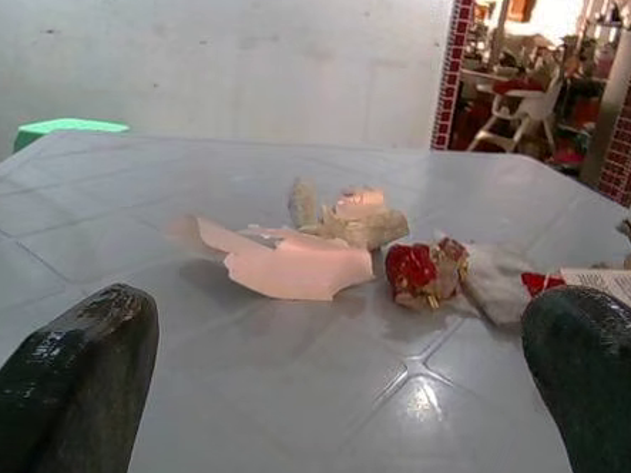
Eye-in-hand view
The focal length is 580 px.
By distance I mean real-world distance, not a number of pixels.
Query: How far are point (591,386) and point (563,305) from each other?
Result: Roughly 1.5 cm.
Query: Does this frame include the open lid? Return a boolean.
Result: False
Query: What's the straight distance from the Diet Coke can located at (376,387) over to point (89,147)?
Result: I don't see a Diet Coke can.
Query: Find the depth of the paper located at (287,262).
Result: The camera is 40.6 cm from the paper located at (287,262).
